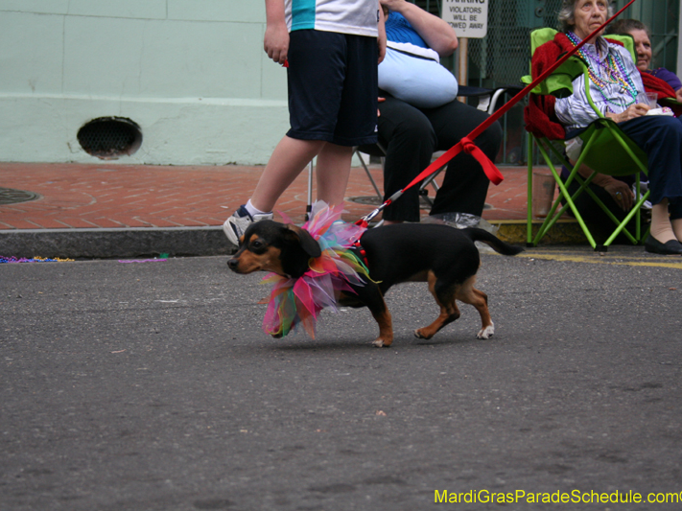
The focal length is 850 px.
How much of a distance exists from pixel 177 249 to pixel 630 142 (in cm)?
285

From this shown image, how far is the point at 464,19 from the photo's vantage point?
22.1 feet

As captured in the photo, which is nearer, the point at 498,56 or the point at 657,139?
the point at 657,139

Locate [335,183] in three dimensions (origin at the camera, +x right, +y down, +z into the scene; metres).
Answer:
(-0.03, -0.35, 4.11)

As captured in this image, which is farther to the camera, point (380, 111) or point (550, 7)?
point (550, 7)

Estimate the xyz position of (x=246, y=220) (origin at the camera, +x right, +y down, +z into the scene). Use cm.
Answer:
(-46, -17, 416)

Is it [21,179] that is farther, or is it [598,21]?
[21,179]

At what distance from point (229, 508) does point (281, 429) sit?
428 millimetres

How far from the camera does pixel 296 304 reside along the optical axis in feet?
9.29

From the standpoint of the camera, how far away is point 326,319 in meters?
3.42

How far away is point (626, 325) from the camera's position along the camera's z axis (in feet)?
10.4

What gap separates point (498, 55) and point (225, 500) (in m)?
9.17

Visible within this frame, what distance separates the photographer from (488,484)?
169cm

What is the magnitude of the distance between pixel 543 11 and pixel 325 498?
30.9ft

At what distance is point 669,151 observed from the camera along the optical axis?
16.4 ft

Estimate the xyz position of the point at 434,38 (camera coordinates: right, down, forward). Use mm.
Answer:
(568, -1323, 5159)

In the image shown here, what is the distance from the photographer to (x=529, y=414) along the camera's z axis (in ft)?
6.92

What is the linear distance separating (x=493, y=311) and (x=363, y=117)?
1.18m

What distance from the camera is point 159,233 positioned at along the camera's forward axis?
5.18 m

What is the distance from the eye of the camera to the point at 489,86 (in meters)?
10.1

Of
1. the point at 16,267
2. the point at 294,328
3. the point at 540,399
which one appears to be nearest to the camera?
the point at 540,399

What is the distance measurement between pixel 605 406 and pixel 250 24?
751cm

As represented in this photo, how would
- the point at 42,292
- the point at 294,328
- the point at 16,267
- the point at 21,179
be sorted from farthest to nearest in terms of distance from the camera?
the point at 21,179, the point at 16,267, the point at 42,292, the point at 294,328
